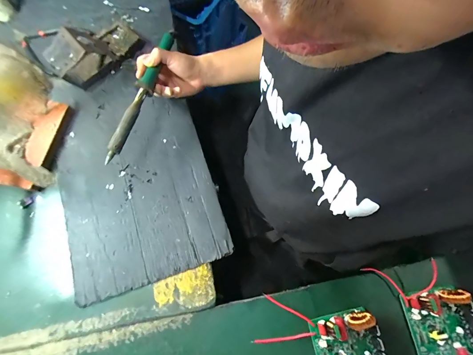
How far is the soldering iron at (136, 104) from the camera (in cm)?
42.7
